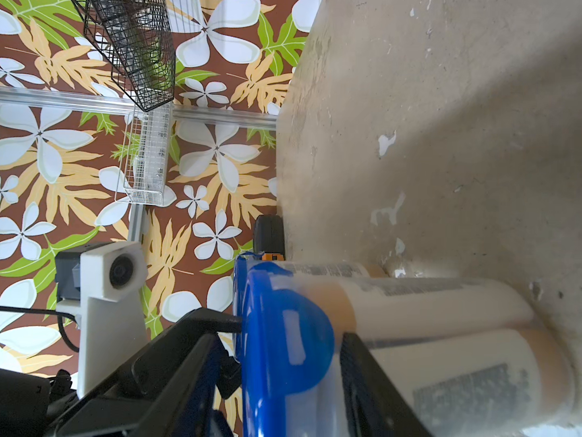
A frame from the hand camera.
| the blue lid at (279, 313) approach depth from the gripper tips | 1.1 centimeters |
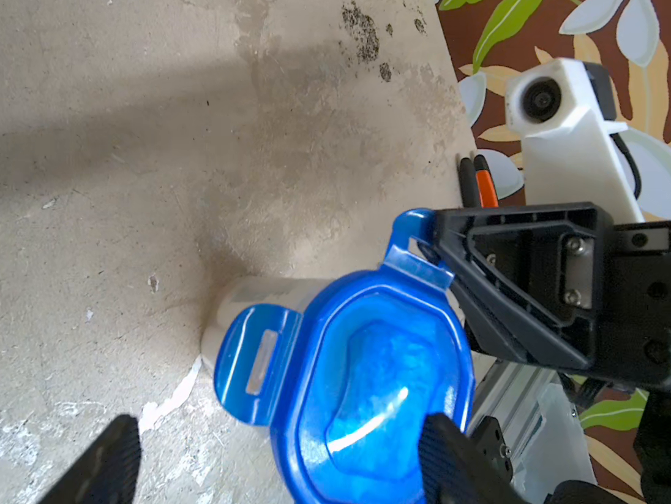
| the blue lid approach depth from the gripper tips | 4.9 centimeters |
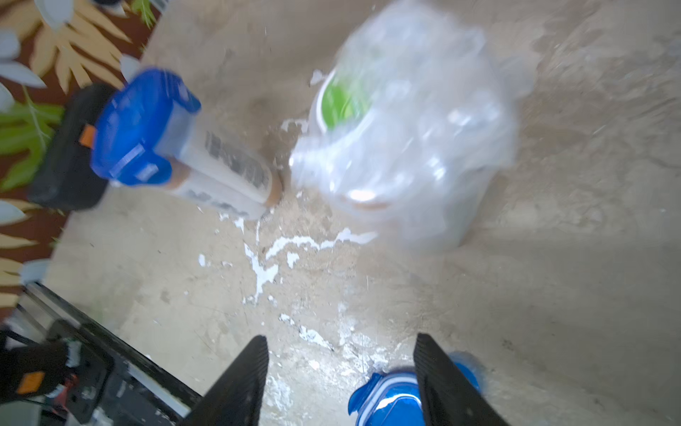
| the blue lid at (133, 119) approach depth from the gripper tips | 11.9 centimeters |
